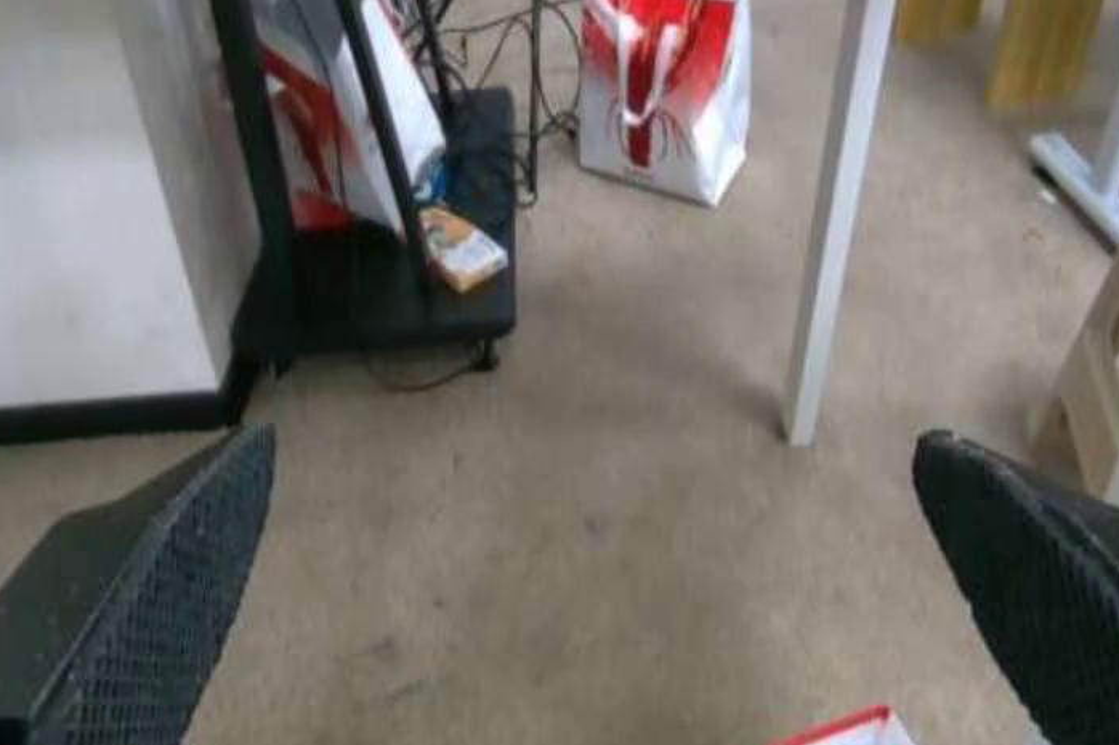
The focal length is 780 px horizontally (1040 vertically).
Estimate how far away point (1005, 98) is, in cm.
172.9
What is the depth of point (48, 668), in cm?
6.9
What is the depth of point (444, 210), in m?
1.294
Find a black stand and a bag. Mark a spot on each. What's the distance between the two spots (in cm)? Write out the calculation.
Black stand: at (355, 287), depth ~ 119.1 cm
Bag: at (664, 103), depth ~ 140.3 cm
Difference in the image plane ~ 57.7 cm
Depth difference = 140.3 - 119.1 = 21.2 cm
Straight-line distance = sqrt(difference in the image plane**2 + depth difference**2) = sqrt(57.7**2 + 21.2**2) = 61.5 cm
